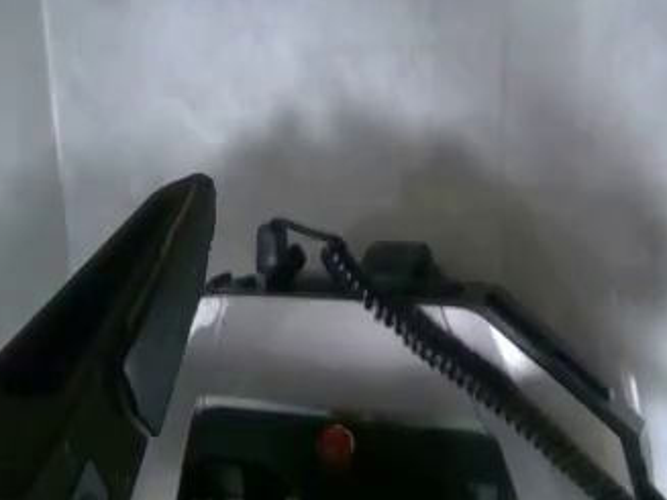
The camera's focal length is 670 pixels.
(1) Camera-to-pixel <447, 29> range (centimetres)? Round it. Say it as you would aloud.
Solution: Sixty-seven centimetres
(2) Give me the range from the camera to pixel <176, 147>. Measure in centimetres. Round it. Say it as you would aloud.
Solution: Eighty-two centimetres
(3) Pixel <15, 321> is how far from the camera (centimetres)? Round it. Say it as you would aloud.
Solution: Eighty-five centimetres
(4) When you look at this photo, can you tell me which of the two, pixel <294, 213> or pixel <604, 335>, is positioned farther away from the camera that took it?
Solution: Pixel <294, 213>
(5) Work out how far pixel <176, 147> is from pixel <447, 29>. Measure in centimetres. Round it. Say it as you would aloud.
Solution: Thirty-five centimetres
(6) At what distance from the camera does pixel <576, 58> appear (centimetres)? Round it. Say it as you would aloud.
Solution: Sixty-three centimetres
(7) From this vantage point, how far off is pixel <227, 11> (centimetres)? Round it. Say it as you would aloud.
Solution: Seventy-six centimetres
